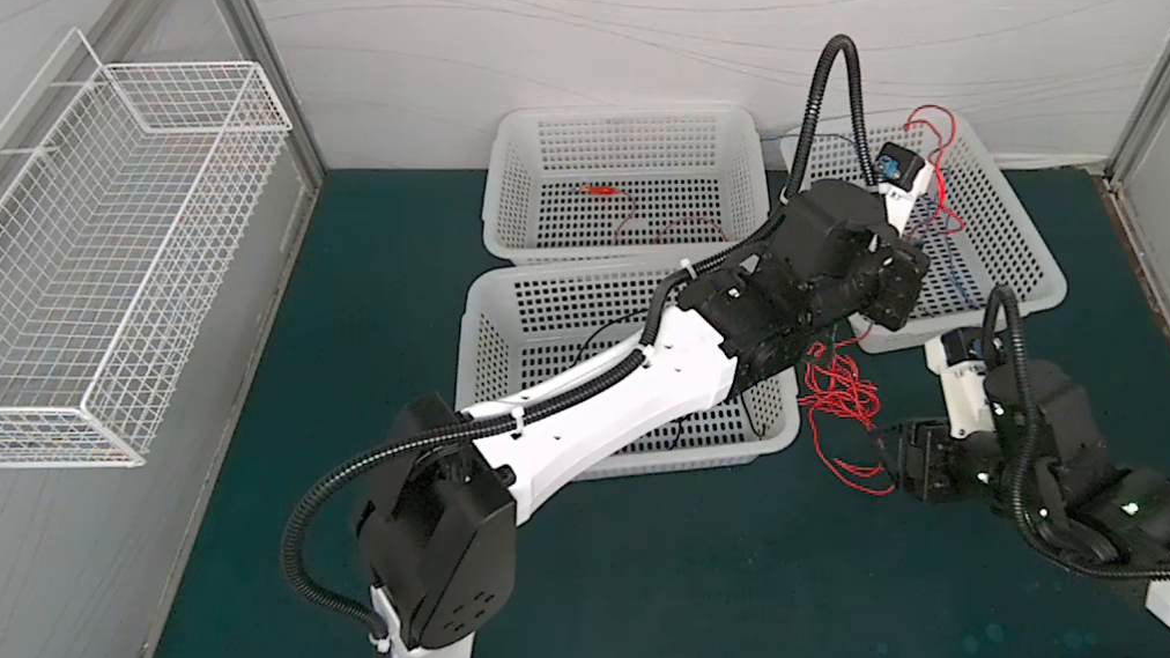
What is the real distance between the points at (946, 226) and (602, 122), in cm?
49.5
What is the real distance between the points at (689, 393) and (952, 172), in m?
0.737
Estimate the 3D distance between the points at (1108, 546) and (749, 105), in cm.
77.1
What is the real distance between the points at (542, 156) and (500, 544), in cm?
81.9
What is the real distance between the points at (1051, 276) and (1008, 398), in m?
0.447
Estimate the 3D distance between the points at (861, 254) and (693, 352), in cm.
14.9
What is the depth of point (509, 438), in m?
0.486
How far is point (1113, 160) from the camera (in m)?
1.271
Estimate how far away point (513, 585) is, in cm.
50.3
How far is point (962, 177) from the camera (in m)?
1.161
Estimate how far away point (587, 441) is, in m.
0.501
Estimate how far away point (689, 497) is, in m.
0.920
